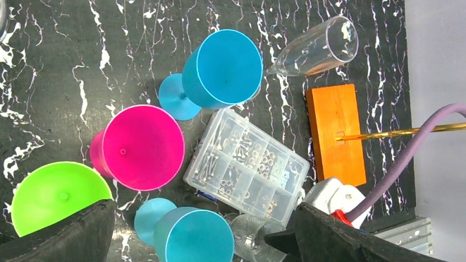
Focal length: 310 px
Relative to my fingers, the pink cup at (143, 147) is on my left.
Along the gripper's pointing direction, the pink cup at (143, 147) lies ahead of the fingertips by 18.0 cm.
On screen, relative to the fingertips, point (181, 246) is lower.
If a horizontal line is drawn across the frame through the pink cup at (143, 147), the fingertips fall below it.
